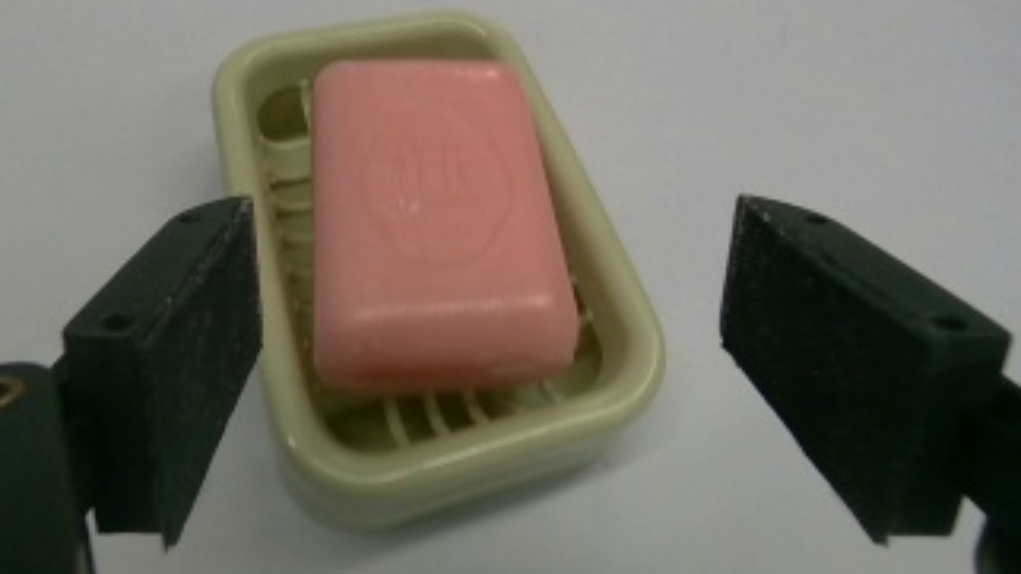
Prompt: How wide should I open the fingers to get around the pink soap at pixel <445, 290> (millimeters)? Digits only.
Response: 50

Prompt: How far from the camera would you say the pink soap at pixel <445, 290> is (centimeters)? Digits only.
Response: 13.4

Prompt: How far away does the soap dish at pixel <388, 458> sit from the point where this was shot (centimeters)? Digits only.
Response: 13.1

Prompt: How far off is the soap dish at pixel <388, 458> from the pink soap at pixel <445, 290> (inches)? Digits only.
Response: 1.3

